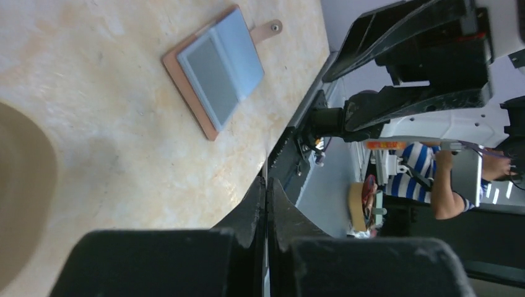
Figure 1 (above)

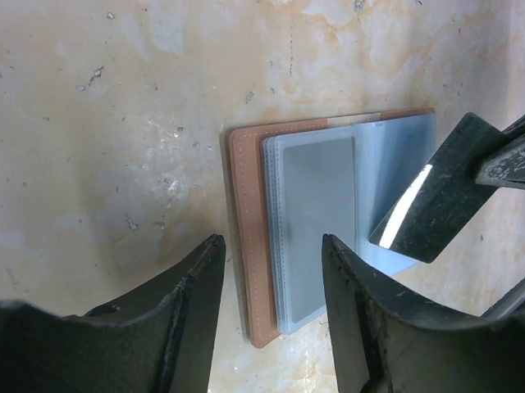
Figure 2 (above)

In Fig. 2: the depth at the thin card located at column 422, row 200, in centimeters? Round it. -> 19
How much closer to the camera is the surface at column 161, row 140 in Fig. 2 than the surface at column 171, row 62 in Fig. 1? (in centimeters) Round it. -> 12
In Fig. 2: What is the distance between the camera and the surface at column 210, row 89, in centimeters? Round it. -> 14
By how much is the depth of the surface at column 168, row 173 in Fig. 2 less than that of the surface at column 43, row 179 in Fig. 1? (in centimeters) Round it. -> 3
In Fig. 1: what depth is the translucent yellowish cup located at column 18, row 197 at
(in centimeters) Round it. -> 16
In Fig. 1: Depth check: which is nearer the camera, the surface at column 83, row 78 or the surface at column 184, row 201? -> surface at column 83, row 78
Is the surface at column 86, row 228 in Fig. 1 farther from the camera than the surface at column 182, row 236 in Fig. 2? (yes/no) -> yes
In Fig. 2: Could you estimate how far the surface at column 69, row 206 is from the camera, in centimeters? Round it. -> 12
